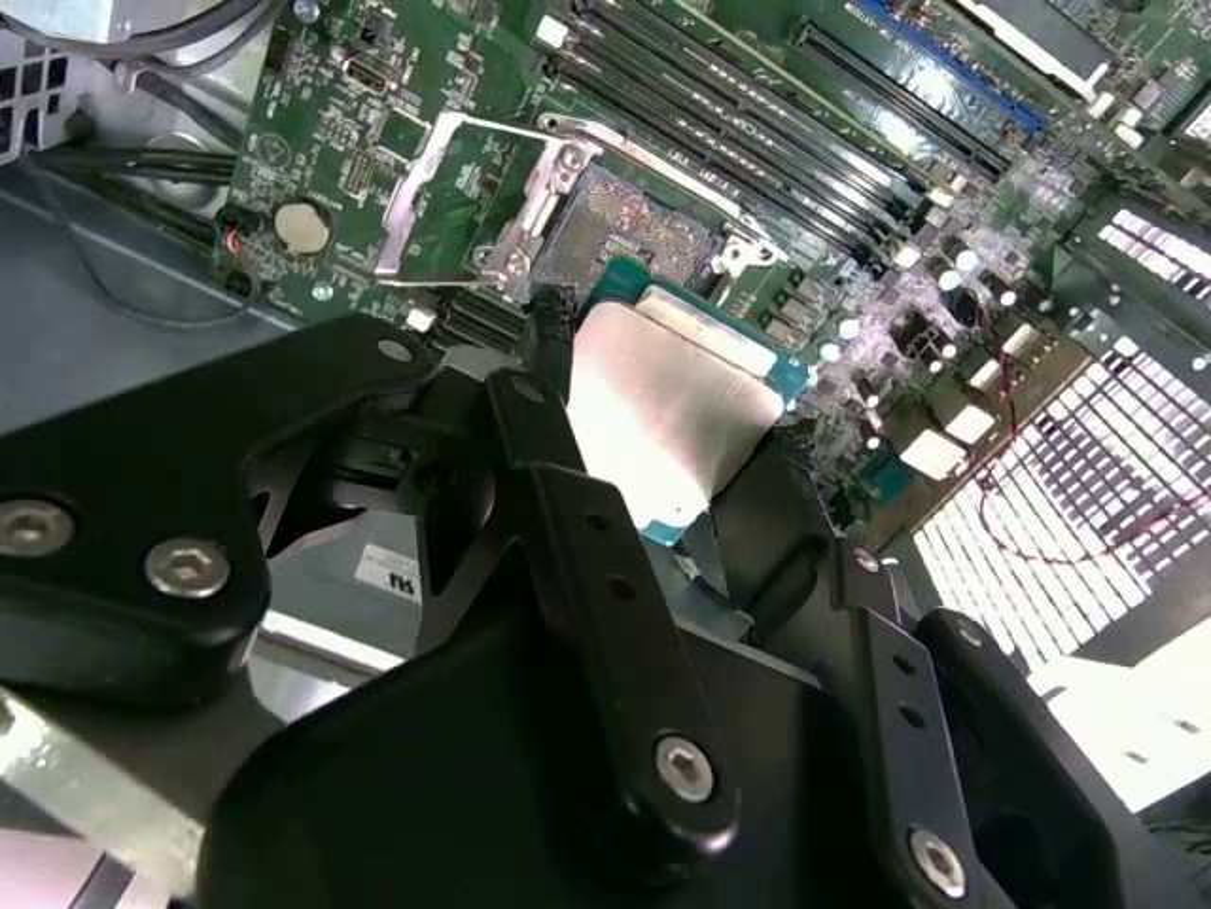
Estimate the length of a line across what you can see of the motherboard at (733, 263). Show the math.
Actual size ≈ 33.5 cm
Endpoints: (216, 263), (1070, 263)
Size in the image = 1070 − 216 = 854 px
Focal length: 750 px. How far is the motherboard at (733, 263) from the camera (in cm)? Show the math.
Distance from the camera = focal length × actual size / size in the image = 750 × 33.5 / 854 = 29.4 cm
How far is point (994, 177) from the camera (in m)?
0.266
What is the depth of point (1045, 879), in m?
0.083
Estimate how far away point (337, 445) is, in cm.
9.7
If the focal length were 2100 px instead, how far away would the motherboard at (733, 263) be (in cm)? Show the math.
Distance from the camera = focal length × actual size / size in the image = 2100 × 33.5 / 854 = 82.4 cm
